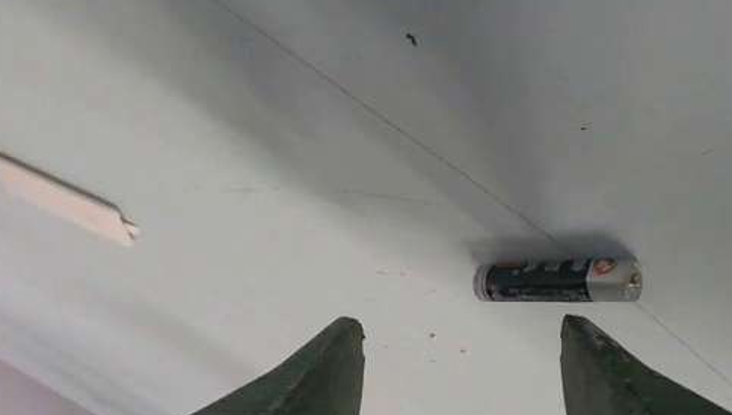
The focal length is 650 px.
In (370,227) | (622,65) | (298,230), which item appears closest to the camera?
(622,65)

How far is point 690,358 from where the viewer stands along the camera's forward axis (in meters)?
0.153

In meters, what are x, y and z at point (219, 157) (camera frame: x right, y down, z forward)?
(-0.041, -0.014, 0.195)

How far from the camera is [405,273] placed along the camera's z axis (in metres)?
0.192

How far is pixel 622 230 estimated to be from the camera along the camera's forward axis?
134mm

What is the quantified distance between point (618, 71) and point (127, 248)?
23.1cm

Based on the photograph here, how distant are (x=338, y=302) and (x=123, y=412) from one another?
46.9 centimetres

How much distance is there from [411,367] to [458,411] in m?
0.031

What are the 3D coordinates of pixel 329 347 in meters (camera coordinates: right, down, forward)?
(-0.006, 0.026, 0.120)

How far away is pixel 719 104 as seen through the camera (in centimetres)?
10.2

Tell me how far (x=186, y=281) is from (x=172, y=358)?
5.01 inches

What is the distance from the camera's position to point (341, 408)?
120 millimetres

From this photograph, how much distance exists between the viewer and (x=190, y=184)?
21.7 cm

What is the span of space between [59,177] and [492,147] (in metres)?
0.189

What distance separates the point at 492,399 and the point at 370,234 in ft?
0.286

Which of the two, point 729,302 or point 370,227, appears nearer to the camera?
point 729,302

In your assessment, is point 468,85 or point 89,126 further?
point 89,126

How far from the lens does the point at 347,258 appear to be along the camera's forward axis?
0.665ft

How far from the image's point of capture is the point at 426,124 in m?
0.142

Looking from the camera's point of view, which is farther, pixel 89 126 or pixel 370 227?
pixel 89 126

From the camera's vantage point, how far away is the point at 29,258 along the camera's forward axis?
37.0cm

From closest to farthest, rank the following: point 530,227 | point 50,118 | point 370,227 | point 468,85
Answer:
1. point 468,85
2. point 530,227
3. point 370,227
4. point 50,118

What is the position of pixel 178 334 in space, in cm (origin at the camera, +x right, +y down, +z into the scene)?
(-9.4, 6.5, 34.5)
